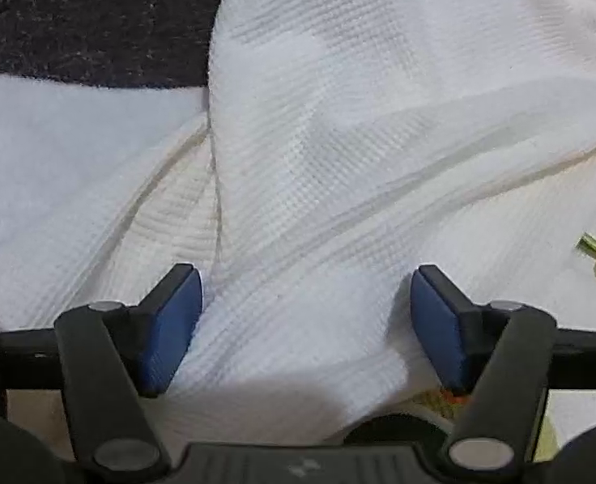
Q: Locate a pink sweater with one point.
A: not visible
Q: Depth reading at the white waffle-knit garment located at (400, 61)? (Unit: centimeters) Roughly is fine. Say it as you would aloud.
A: twenty centimetres
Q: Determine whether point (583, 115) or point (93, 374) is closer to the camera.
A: point (93, 374)
